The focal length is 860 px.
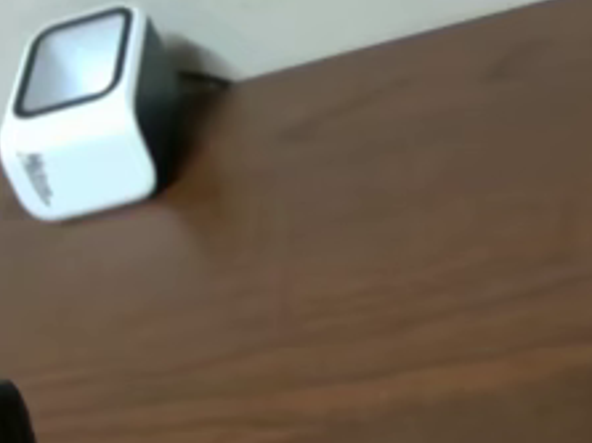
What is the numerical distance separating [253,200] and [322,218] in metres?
0.06

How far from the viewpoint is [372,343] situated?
362 millimetres

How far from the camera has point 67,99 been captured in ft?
1.74

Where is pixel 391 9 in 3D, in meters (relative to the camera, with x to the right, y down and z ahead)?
(0.068, -0.150, 0.599)

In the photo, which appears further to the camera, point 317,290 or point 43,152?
point 43,152

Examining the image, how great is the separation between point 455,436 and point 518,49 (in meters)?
0.30

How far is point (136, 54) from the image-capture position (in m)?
0.54

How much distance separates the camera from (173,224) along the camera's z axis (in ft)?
1.66

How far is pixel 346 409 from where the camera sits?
1.114ft

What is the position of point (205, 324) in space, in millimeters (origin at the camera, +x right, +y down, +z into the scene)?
(-39, 47, 419)

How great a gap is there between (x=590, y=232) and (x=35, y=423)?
10.08 inches

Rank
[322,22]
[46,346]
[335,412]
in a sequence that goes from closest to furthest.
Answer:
[335,412] < [46,346] < [322,22]

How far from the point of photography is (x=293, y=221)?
462mm

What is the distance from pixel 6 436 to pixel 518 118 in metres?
0.40

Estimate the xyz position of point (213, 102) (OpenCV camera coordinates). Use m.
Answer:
(-0.056, -0.086, 0.630)

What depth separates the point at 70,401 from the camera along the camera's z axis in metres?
0.41

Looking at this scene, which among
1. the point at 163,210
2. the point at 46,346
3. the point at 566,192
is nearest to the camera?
the point at 566,192

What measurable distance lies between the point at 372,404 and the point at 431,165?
16.0 cm

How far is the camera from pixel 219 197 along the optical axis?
20.24 inches

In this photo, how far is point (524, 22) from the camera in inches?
21.68

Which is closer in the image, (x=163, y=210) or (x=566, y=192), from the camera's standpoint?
(x=566, y=192)

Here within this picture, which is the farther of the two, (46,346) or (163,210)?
(163,210)

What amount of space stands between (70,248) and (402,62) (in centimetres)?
23.4
